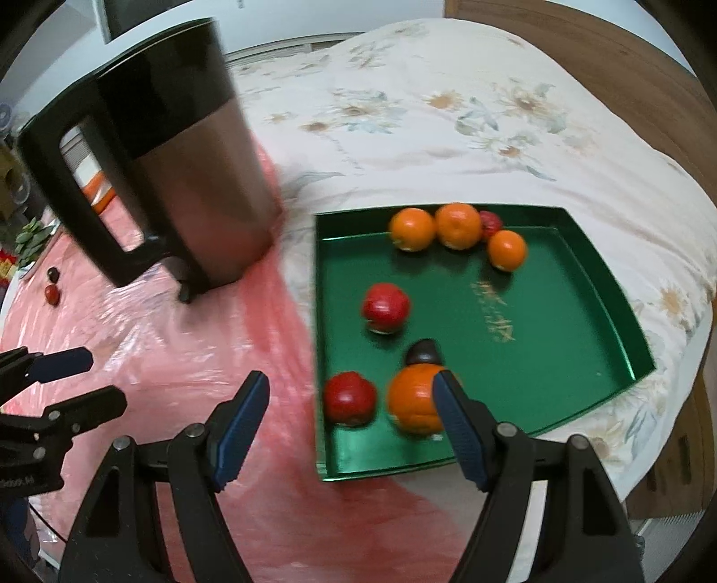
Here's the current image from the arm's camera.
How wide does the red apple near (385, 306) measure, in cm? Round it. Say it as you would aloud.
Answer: Three centimetres.
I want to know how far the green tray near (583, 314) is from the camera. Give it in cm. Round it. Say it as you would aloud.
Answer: Twenty centimetres.
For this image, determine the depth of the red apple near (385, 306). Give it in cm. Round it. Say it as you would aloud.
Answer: Nineteen centimetres.
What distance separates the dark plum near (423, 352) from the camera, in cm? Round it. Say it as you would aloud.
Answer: Seventeen centimetres.
